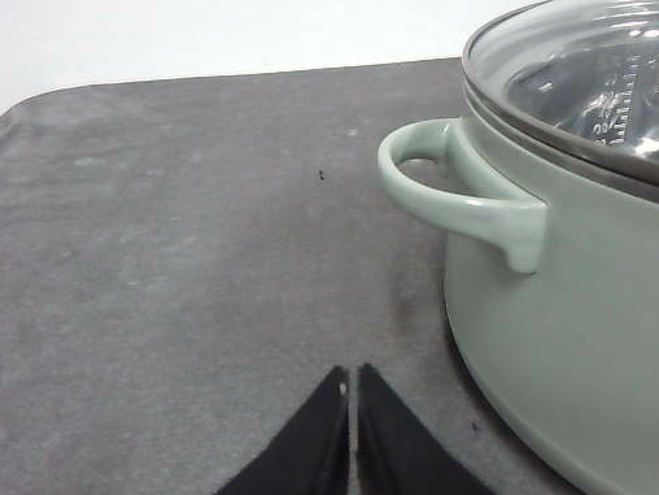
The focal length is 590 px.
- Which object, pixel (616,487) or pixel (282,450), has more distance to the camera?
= pixel (616,487)
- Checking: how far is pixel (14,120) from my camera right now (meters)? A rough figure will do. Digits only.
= 0.67
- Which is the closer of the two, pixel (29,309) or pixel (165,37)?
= pixel (29,309)
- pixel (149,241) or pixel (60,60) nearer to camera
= pixel (149,241)
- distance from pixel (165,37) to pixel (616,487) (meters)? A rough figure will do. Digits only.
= 0.68
